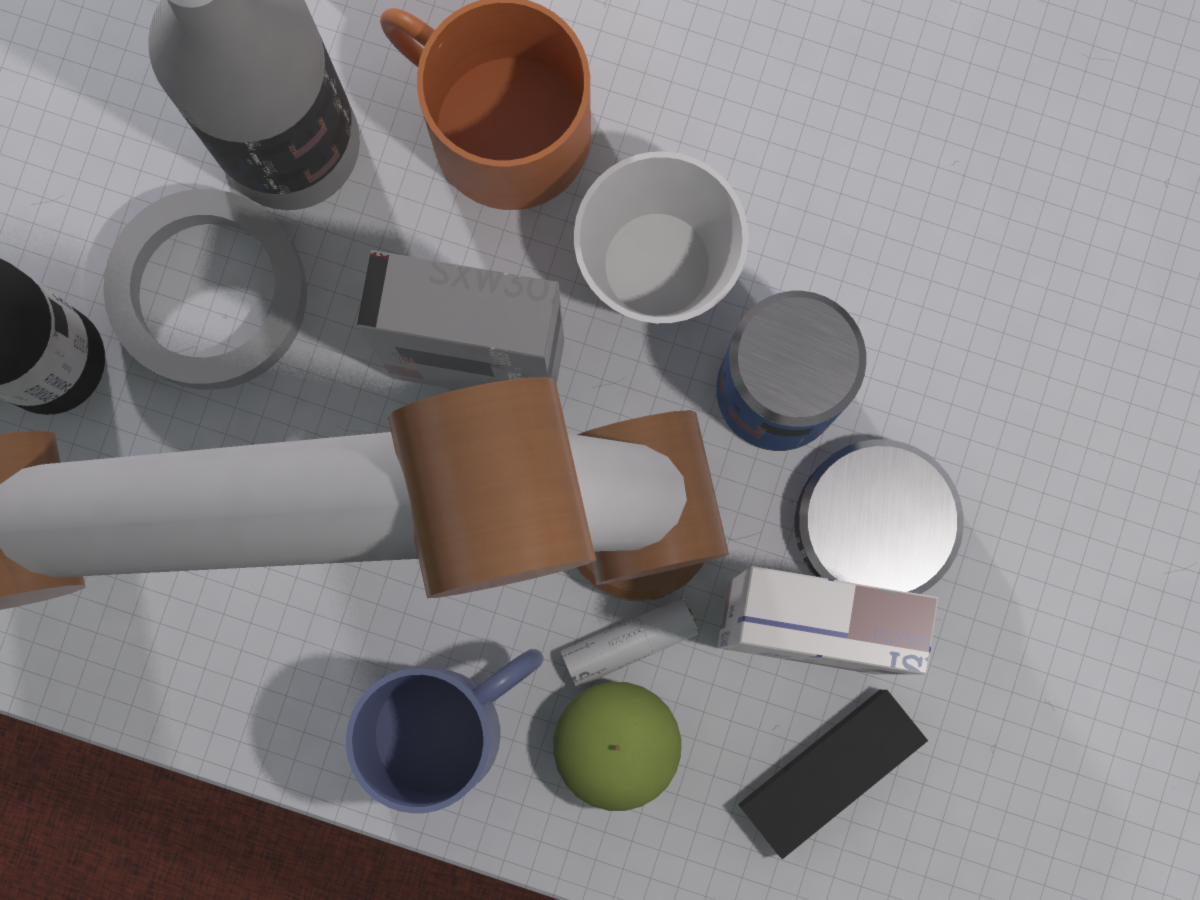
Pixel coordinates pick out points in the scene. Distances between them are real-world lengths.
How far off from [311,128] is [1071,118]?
16.34 inches

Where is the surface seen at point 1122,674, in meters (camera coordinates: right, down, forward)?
(0.275, 0.118, 1.144)

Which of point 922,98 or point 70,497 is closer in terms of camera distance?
point 70,497

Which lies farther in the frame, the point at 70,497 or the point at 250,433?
the point at 250,433

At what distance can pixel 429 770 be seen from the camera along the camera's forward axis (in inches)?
44.67

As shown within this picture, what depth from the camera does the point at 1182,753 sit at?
1.14 m

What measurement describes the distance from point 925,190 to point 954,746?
0.975ft

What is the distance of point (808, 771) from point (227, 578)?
0.32m

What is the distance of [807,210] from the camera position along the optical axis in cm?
117.0

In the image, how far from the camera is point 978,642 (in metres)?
1.15

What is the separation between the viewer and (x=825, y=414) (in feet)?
3.40

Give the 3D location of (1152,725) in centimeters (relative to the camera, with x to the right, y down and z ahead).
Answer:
(29.0, 14.5, 114.1)

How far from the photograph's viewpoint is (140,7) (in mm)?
1181

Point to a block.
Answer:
(833,772)

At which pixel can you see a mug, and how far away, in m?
(429, 734), 1.137 m

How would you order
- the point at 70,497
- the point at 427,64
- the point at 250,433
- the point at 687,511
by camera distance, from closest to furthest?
the point at 70,497
the point at 687,511
the point at 427,64
the point at 250,433

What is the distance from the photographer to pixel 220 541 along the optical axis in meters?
0.80

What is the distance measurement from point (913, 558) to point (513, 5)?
0.34 m

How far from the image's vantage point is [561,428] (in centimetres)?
75.0
